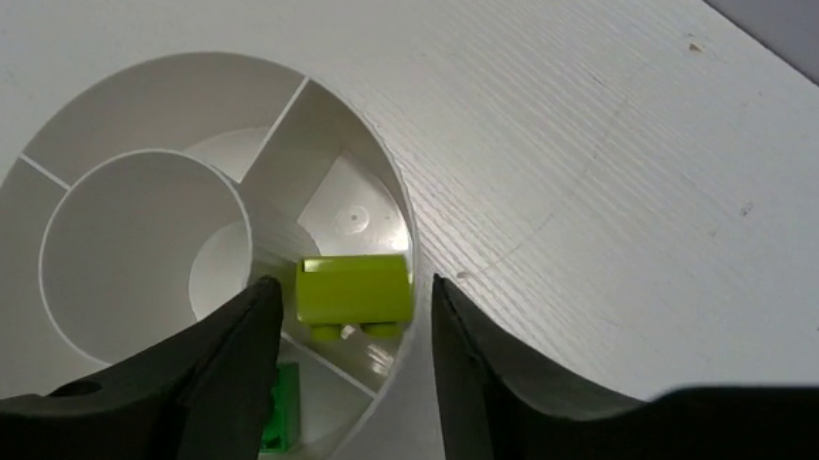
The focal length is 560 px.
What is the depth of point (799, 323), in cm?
23.8
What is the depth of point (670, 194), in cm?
25.4
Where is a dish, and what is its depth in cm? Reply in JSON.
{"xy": [10, 300], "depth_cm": 19.4}
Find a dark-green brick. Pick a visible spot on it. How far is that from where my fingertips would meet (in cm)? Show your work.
Where the fingertips would meet: pixel (355, 291), depth ≈ 14.9 cm
Dark-green brick: pixel (288, 408), depth ≈ 21.1 cm
Forward = object depth - fingertip depth = 21.1 - 14.9 = 6.2 cm
Right of the fingertips ≈ -2.8 cm
Down from the fingertips ≈ 5.2 cm
Total distance = √(forward² + right² + down²) = √(6.2² + (-2.8)² + 5.2²) = 8.6 cm
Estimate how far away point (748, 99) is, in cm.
25.7
